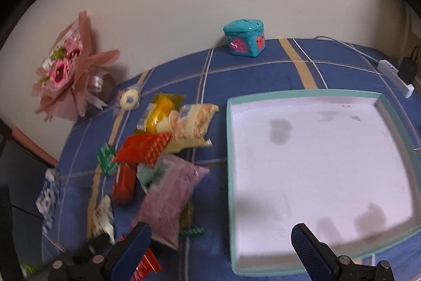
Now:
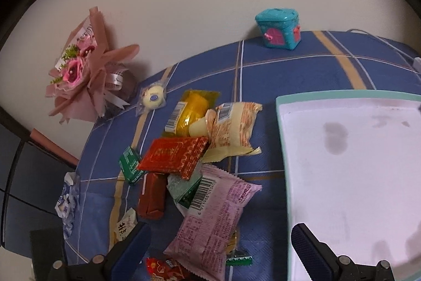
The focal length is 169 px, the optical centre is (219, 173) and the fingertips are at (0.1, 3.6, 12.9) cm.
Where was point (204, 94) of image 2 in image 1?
[170, 97]
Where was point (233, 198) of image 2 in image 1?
[184, 177]
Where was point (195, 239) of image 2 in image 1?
[154, 208]
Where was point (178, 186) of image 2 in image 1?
[145, 172]
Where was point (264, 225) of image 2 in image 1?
[214, 203]
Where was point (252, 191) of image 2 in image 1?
[201, 172]
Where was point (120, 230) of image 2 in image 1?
[97, 216]
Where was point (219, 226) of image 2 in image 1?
[172, 197]
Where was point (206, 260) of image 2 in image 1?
[162, 225]
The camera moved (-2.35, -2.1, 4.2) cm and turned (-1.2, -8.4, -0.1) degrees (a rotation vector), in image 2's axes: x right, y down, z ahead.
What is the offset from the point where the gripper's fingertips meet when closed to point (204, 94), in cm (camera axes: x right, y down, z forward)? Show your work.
In image 1: (170, 97)
Lens distortion: too large to triangulate
Depth ≈ 24.5 cm
Right of the camera ≈ -2.5 cm
Down from the camera ≈ -12.5 cm
Offset = (right, down, depth) - fingertips = (-2.5, -12.5, 24.5) - (0.1, 3.6, 12.9) = (-2.6, -16.1, 11.6) cm
Between the fingers? no
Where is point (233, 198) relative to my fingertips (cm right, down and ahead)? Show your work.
In image 1: (184, 177)
Lens distortion: small
Corrected for the turn = (184, 177) rotated by (1.2, 8.4, 0.1) degrees = (209, 173)
Shift in y = 173 - 198 = -25 px
Pixels from centre = 173 - 173 = 0 px
Depth = (focal length * move down - pixels from centre * move ahead) / shift = (169 * (-2.1) - 0 * 4.2) / (-25) = (-354.9 - 0) / (-25) = -354.9 / (-25) = 14.2 cm
Right of the camera = (x - centre x) * depth / focal length = (233 - 219) * 14.2 / 169 = 1.2 cm
Down from the camera = (y - centre y) * depth / focal length = (198 - 173) * 14.2 / 169 = 2.1 cm
Offset = (right, down, depth) - fingertips = (1.2, 2.1, 14.2) - (0.1, 3.6, 12.9) = (1.1, -1.5, 1.3) cm
Between the fingers? no
